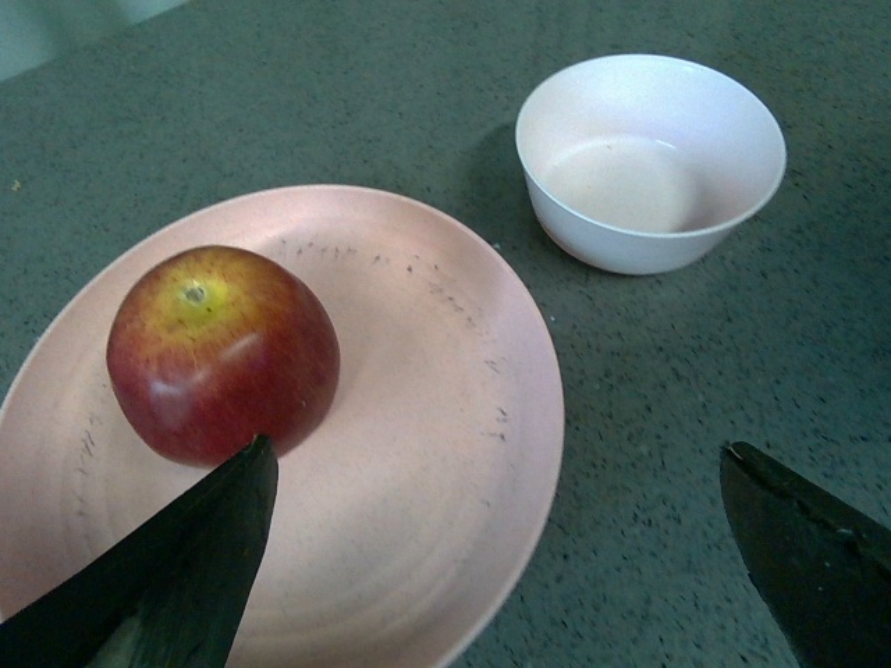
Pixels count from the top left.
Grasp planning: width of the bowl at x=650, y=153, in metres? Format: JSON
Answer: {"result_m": 0.115}
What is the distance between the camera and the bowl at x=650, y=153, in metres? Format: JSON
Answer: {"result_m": 0.300}
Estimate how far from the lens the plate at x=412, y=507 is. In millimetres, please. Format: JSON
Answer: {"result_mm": 213}
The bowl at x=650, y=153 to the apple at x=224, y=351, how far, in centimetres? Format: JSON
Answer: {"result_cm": 24.5}
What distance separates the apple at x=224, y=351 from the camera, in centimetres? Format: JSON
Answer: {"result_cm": 17.2}
